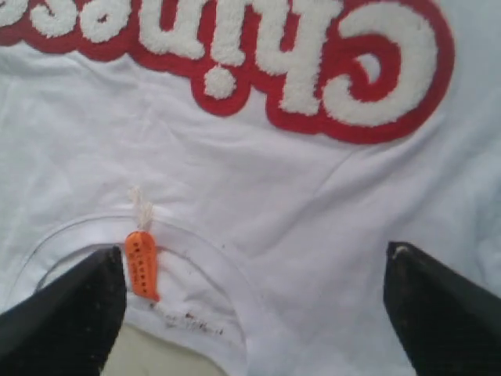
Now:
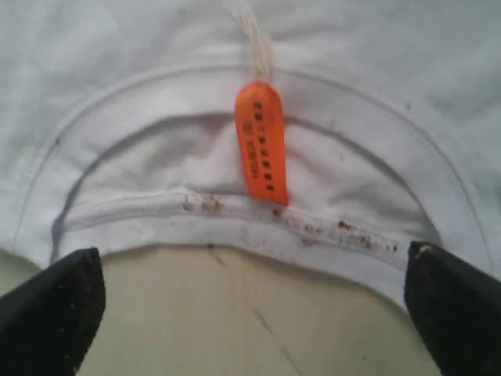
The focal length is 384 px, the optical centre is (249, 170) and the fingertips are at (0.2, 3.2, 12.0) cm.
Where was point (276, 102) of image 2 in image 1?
[149, 241]
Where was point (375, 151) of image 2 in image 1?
[207, 271]
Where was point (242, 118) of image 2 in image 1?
[128, 251]
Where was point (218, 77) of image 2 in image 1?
[124, 221]
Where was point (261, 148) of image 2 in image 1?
[140, 267]
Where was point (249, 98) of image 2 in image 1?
[131, 240]
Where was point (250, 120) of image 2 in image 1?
[132, 252]
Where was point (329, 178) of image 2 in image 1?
[183, 285]
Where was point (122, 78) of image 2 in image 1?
[73, 218]
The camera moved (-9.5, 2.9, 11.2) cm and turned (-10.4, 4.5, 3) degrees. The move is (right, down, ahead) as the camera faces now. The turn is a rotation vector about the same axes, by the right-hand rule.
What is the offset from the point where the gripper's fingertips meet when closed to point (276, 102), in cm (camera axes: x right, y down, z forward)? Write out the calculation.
Match in image 1: (149, 241)
Lens distortion: small
Without the rotation = (149, 241) rotated by (10.4, -4.5, -3) degrees = (120, 177)
Shift in x = 120 - 276 = -156 px
Pixels from centre = 120 - 249 = -129 px
Depth = (focal length · move right - pixels from centre · move ahead) / shift = (384 · (-9.5) - (-129) · 11.2) / (-156) = (-3648 - (-1444.8)) / (-156) = -2203.2 / (-156) = 14.1 cm
Right of the camera = (x - centre x) · depth / focal length = (276 - 249) · 14.1 / 384 = 1.0 cm
Down from the camera = (y - centre y) · depth / focal length = (102 - 170) · 14.1 / 384 = -2.5 cm
Offset = (right, down, depth) - fingertips = (1.0, -2.5, 14.1) - (0.2, 3.2, 12.0) = (0.8, -5.7, 2.1) cm
Between the fingers? no
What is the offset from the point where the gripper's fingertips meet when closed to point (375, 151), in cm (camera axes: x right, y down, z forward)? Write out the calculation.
Match in image 1: (207, 271)
Lens distortion: small
Without the rotation = (207, 271) rotated by (10.4, -4.5, -3) degrees = (181, 203)
Shift in x = 181 - 375 = -194 px
Pixels from centre = 181 - 249 = -68 px
Depth = (focal length · move right - pixels from centre · move ahead) / shift = (384 · (-9.5) - (-68) · 11.2) / (-194) = (-3648 - (-761.6)) / (-194) = -2886.4 / (-194) = 14.9 cm
Right of the camera = (x - centre x) · depth / focal length = (375 - 249) · 14.9 / 384 = 4.9 cm
Down from the camera = (y - centre y) · depth / focal length = (151 - 170) · 14.9 / 384 = -0.7 cm
Offset = (right, down, depth) - fingertips = (4.9, -0.7, 14.9) - (0.2, 3.2, 12.0) = (4.7, -3.9, 2.9) cm
Between the fingers? no
